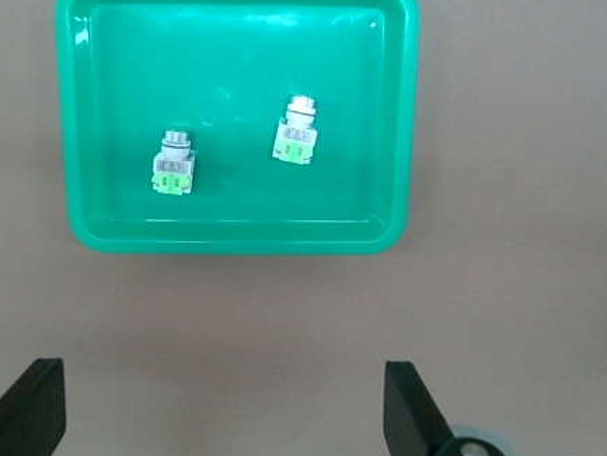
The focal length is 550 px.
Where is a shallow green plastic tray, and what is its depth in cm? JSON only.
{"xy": [208, 55], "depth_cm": 52.8}
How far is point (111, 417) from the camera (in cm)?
60.9
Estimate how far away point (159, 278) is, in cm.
57.5
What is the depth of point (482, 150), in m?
0.551
